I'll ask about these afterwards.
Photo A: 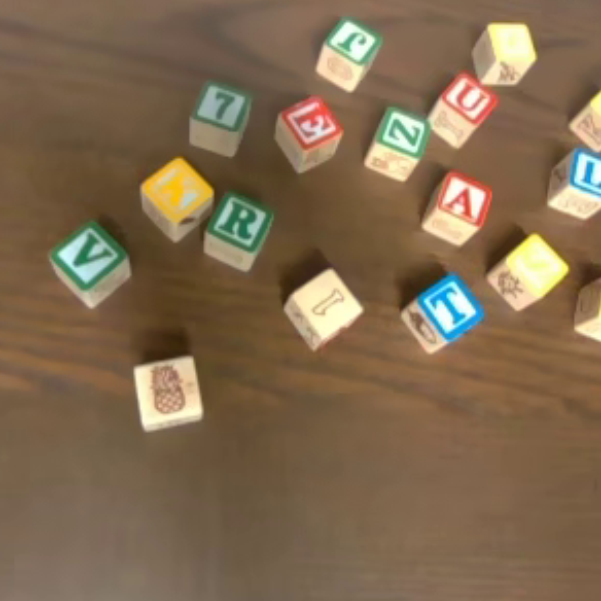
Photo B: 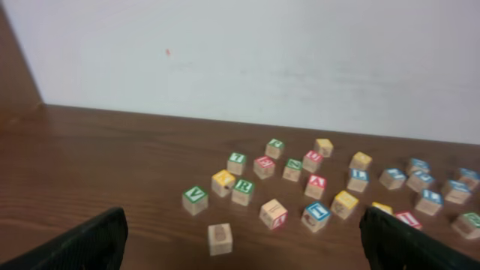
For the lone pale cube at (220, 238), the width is 34 mm.
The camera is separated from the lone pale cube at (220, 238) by 334 mm.
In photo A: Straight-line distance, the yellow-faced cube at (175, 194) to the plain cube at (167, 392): 109 mm.
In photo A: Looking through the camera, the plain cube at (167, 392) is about 332 mm away.
